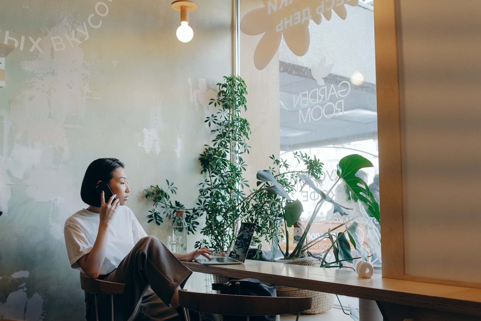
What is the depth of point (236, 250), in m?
2.420
